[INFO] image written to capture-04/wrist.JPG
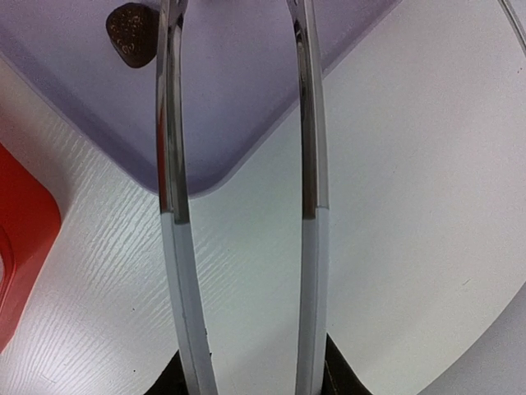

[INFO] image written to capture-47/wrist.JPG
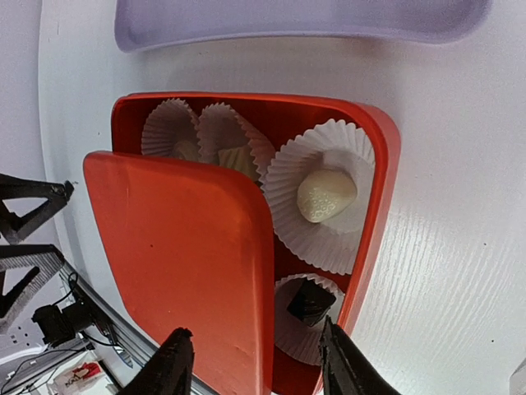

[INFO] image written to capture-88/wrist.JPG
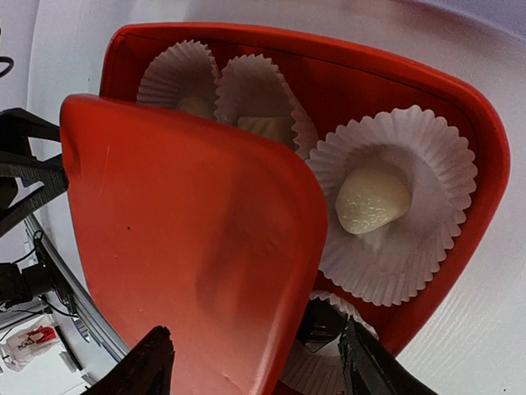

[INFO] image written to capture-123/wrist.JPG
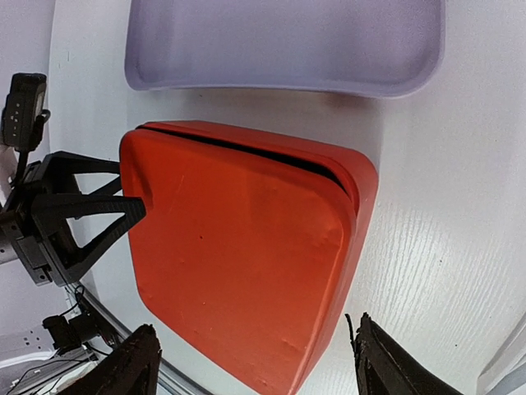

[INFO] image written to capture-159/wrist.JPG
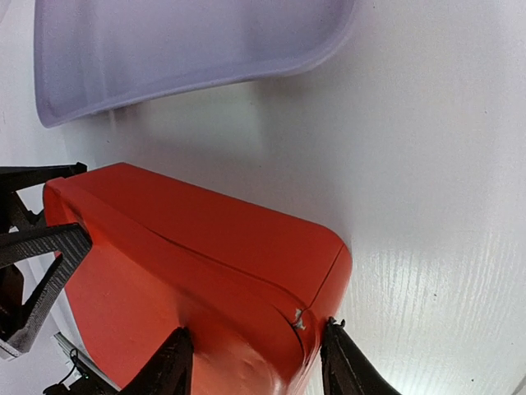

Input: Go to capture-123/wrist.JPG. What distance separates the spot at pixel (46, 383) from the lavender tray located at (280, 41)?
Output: 99.8 cm
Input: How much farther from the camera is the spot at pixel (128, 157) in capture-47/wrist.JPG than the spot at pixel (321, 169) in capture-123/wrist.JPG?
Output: 3.2 cm
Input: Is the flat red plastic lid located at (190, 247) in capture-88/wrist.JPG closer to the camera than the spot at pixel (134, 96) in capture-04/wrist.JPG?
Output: yes
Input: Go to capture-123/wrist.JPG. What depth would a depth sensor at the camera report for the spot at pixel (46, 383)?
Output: 55.2 cm
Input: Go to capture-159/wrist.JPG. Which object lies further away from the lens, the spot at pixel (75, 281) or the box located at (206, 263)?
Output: the spot at pixel (75, 281)
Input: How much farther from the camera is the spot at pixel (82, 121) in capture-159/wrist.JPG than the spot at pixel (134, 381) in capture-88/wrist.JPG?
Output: 13.9 cm
